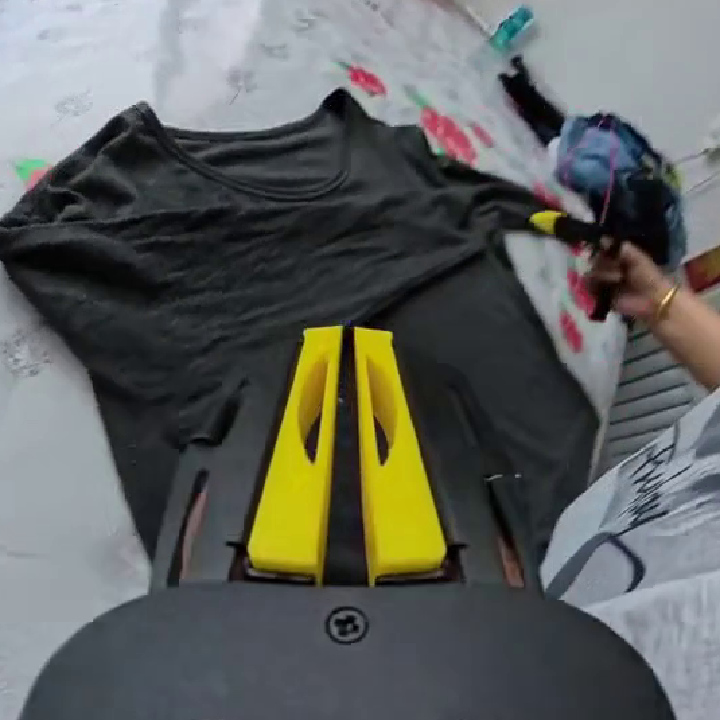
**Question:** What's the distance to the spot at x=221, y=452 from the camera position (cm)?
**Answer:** Around 7.8 centimeters

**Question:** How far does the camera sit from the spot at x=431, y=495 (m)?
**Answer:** Around 0.074 meters

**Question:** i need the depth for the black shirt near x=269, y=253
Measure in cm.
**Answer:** Around 25.0 centimeters

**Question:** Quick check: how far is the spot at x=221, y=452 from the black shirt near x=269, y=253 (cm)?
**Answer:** Around 19.8 centimeters

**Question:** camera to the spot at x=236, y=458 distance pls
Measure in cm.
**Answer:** Around 7.7 centimeters

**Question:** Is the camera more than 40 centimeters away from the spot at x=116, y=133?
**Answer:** No

